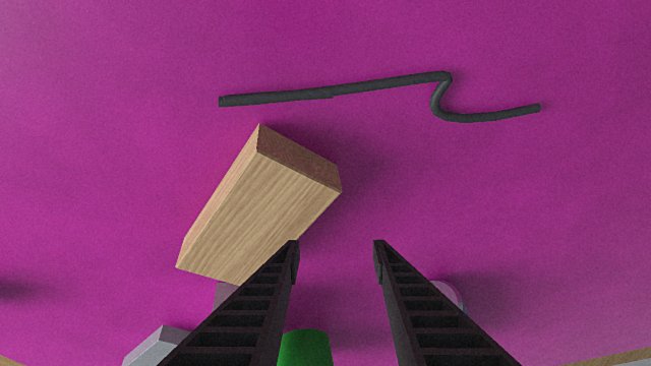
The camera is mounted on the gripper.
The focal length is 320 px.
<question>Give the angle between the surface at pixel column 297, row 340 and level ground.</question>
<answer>85°</answer>
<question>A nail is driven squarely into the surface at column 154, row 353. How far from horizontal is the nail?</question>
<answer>89°</answer>
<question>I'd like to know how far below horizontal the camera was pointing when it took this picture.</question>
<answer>50°</answer>
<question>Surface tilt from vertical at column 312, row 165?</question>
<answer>0°</answer>
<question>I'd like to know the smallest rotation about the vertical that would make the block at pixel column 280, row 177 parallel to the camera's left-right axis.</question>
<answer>54°</answer>
